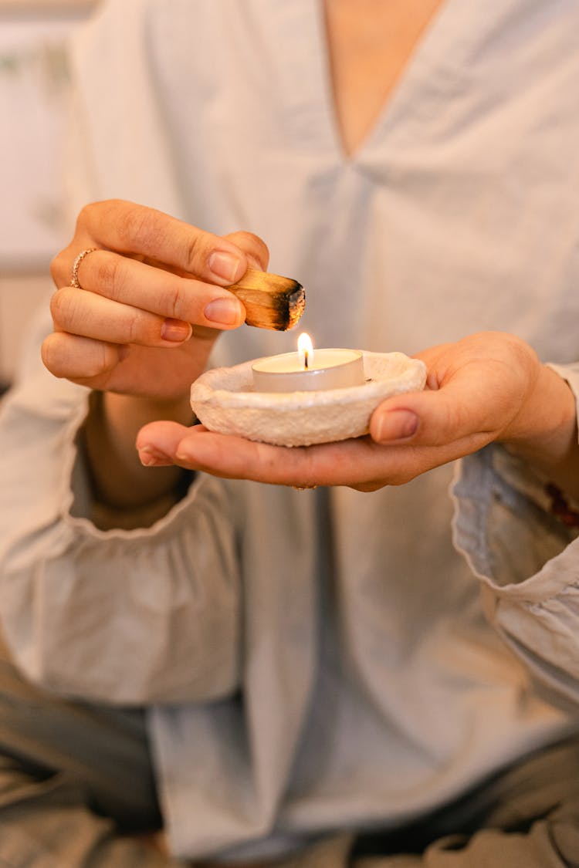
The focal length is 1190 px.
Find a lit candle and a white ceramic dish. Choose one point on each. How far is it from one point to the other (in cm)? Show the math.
Lit candle: pixel (309, 369), depth ≈ 41.9 cm
White ceramic dish: pixel (300, 407), depth ≈ 38.3 cm
Difference across the image ≈ 1.5 cm
Depth difference = 41.9 - 38.3 = 3.6 cm
Total distance = √(difference across the image² + depth difference²) = √(1.5² + 3.6²) = 3.9 cm
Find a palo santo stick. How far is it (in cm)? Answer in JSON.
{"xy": [270, 299], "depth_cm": 41.2}
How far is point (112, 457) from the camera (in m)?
0.55
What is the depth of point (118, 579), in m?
0.56
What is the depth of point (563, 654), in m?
0.48
